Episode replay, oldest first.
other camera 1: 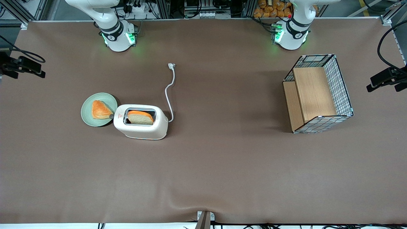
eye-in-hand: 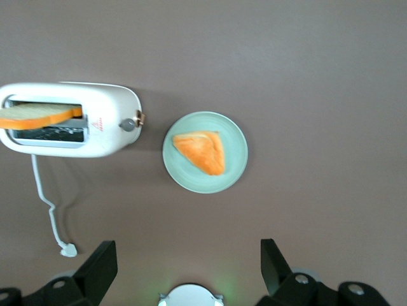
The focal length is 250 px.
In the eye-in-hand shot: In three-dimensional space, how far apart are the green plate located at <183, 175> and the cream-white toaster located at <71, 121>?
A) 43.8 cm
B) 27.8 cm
B) 27.8 cm
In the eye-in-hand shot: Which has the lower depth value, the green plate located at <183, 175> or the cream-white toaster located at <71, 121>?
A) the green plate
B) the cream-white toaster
B) the cream-white toaster
